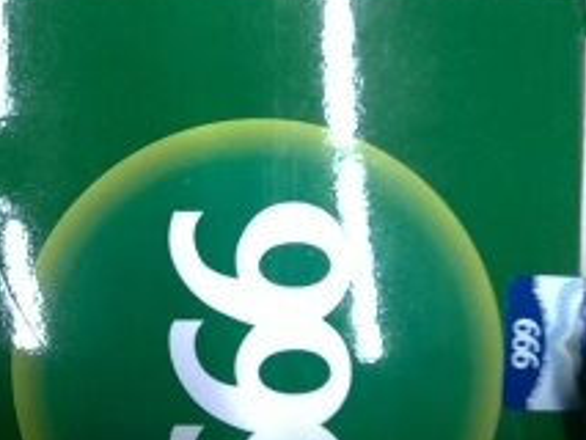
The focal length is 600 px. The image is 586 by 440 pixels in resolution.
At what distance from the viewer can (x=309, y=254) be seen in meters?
0.069

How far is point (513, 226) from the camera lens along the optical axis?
75 millimetres

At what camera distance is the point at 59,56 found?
63 mm

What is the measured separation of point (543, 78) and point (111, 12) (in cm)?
4.9

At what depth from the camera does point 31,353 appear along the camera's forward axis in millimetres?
63

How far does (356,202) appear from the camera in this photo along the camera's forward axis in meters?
0.070

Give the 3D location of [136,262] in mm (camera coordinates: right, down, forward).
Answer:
(-18, 5, 65)

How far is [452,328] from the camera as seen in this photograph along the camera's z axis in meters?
0.073

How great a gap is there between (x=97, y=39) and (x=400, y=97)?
3.4cm

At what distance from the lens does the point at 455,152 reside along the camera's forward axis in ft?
0.239

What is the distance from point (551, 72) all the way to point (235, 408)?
5.3 cm

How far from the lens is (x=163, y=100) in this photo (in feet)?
0.215

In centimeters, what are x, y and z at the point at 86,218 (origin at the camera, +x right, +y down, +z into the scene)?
(-2.3, 0.0, 6.4)

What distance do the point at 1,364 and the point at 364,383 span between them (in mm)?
42

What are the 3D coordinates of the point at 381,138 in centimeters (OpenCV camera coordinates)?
(0.9, -0.9, 7.1)

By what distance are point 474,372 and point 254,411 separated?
2.6 cm

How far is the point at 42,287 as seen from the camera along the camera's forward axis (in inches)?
2.48
